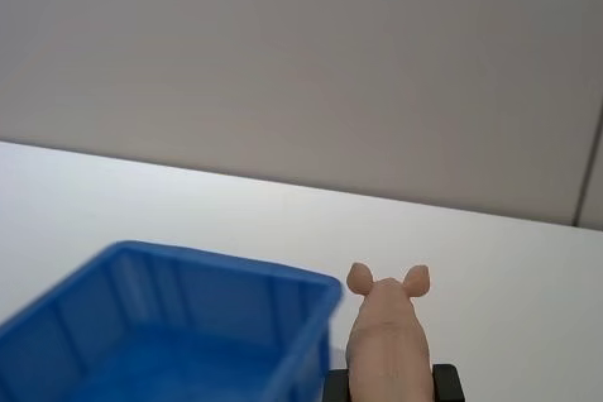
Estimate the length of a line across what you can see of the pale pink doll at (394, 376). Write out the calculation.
True size ≈ 2.7 cm
Opposite edges: (349, 376), (431, 376)
Size in the image = 431 − 349 = 82 px
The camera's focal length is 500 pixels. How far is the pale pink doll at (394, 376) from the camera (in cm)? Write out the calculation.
Depth = focal length × true size ÷ size in the image = 500 × 2.7 ÷ 82 = 16.5 cm
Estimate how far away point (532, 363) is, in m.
0.369
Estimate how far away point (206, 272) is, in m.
0.342
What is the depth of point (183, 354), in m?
0.360
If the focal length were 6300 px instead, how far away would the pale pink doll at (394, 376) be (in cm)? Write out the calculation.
Depth = focal length × true size ÷ size in the image = 6300 × 2.7 ÷ 82 = 207.4 cm
